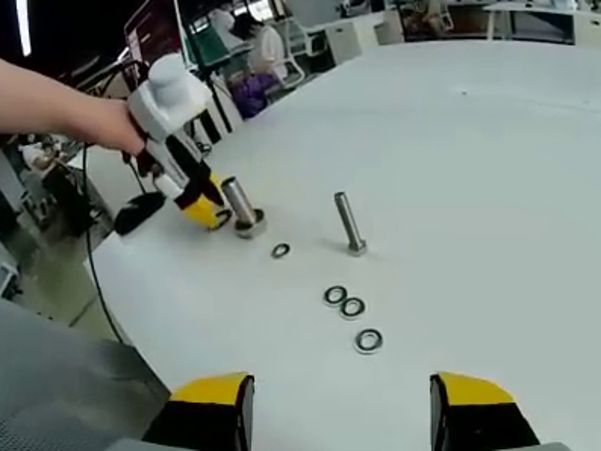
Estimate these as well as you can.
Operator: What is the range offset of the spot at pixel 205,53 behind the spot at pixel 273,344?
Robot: approximately 1.589 m
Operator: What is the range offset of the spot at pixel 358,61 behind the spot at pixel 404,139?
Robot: approximately 0.526 m
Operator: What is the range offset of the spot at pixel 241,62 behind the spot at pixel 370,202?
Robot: approximately 2.189 m
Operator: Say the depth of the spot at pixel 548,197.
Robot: approximately 0.233 m
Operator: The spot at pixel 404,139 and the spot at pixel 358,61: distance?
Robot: approximately 0.673 m
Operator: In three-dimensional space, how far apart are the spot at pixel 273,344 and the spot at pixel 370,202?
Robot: approximately 0.176 m
